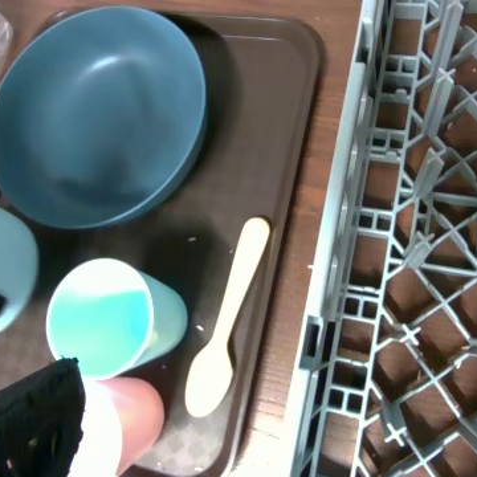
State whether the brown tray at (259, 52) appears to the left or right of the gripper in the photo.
Left.

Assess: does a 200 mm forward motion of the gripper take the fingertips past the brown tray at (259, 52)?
No.

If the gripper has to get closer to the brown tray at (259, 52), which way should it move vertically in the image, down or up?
Up.

